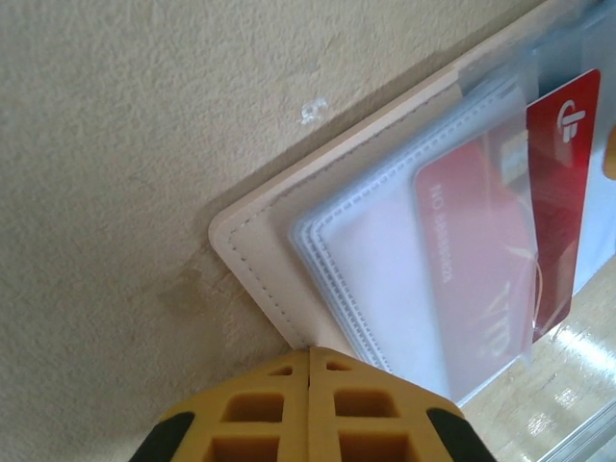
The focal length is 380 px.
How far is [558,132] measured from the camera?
88mm

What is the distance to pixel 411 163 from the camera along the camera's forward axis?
0.077 m

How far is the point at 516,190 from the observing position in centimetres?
9.1

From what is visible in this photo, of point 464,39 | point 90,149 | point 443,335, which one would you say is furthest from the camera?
point 443,335

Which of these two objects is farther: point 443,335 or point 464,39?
point 443,335

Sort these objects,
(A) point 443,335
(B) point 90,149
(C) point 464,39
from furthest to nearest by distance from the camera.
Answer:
1. (A) point 443,335
2. (C) point 464,39
3. (B) point 90,149

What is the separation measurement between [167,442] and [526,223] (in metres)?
0.096

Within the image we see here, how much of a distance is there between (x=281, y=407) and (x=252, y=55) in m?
0.064

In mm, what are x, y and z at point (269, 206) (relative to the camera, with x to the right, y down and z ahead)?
(-6, -4, 71)

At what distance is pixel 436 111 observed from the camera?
79 mm

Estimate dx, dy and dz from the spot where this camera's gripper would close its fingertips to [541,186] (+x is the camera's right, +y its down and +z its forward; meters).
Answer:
(0.059, -0.045, 0.001)

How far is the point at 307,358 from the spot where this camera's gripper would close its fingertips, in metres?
0.010

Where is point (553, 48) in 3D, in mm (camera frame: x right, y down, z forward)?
(58, -41, 86)

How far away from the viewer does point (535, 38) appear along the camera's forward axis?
0.275 ft

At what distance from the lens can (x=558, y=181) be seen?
96mm

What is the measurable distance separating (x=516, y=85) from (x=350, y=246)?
5.2cm

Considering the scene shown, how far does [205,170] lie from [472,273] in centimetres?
7.3

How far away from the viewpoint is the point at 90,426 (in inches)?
3.03

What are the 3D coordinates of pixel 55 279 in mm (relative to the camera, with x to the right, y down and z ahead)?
(-41, 8, 61)

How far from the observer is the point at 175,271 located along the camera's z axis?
0.230 ft

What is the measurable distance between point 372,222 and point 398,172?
0.038 feet

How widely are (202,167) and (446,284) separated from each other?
6.7cm

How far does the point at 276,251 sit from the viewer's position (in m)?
0.076

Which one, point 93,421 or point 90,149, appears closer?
point 90,149

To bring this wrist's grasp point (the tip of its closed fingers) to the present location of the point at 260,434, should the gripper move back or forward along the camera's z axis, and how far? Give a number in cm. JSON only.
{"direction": "back", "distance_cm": 3.4}

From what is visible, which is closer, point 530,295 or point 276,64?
point 276,64

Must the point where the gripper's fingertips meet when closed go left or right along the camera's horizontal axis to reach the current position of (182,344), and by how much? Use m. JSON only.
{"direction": "left", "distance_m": 0.026}
